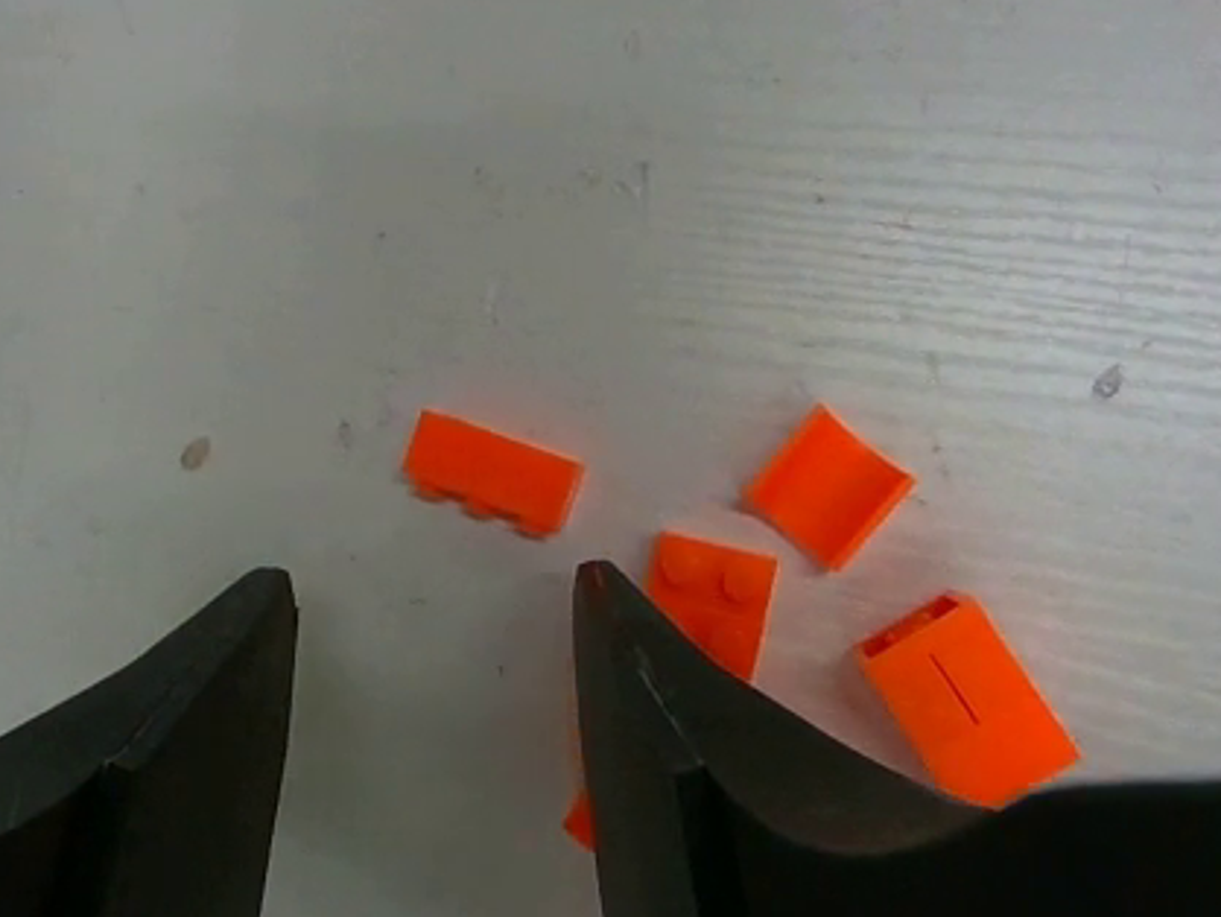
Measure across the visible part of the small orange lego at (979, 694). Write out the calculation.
Physical span ≈ 1.6 cm
Opposite edges: (909, 741), (1021, 667)
Apparent span = sqrt((1021 - 909)^2 + (741 - 667)^2) = 134 px
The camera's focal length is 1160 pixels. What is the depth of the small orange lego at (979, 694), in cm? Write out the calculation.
Depth = focal length * physical span / apparent span = 1160 * 1.6 / 134 = 13.9 cm
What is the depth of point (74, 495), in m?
0.184
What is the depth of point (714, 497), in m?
0.161
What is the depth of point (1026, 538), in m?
0.152
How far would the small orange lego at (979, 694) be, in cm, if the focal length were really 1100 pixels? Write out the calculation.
Depth = focal length * physical span / apparent span = 1100 * 1.6 / 134 = 13.1 cm
